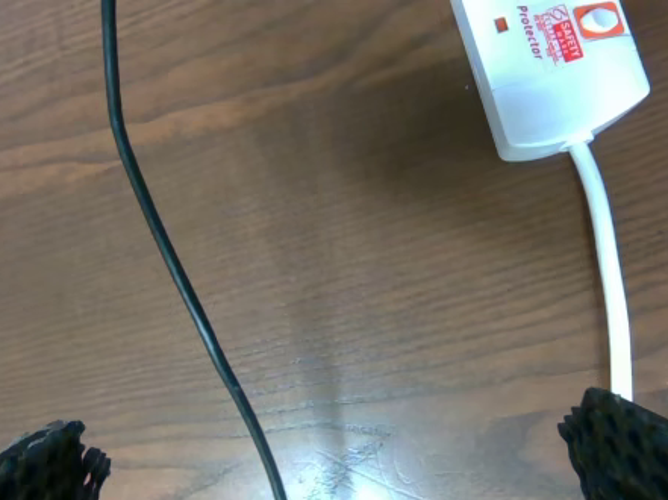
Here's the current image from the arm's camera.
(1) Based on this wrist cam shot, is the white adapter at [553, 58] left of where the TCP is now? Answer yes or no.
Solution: No
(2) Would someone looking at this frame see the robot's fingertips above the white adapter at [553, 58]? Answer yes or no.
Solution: No.
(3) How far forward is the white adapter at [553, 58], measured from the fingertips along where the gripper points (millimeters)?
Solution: Something like 163 mm.
